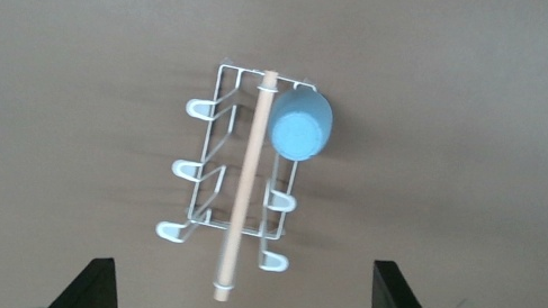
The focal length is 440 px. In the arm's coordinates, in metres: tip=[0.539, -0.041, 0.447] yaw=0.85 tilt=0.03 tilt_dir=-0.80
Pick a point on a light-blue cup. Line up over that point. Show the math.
Light-blue cup: at (302, 114)
Where the gripper would land: (262, 150)
Error right in the picture ≈ 0.041 m
Error up in the picture ≈ 0.035 m
Picture right, in the arm's axes = (cos(yaw), sin(yaw)) = (cos(0.85), sin(0.85)) = (0.660, 0.751)
Picture up, in the arm's axes = (-sin(yaw), cos(yaw)) = (-0.751, 0.660)
Move = error right × picture right + error up × picture up = 0.041 × (0.660, 0.751) + 0.035 × (-0.751, 0.660) = (0.001, 0.054) m
Goal = tip + move = (0.539, -0.041) + (0.001, 0.054) = (0.540, 0.013) m
Distance to move = √(0.001² + 0.054²) = 0.054 m
Lined up already (within 0.02 m)? 0.054 ≥ 0.02, so no
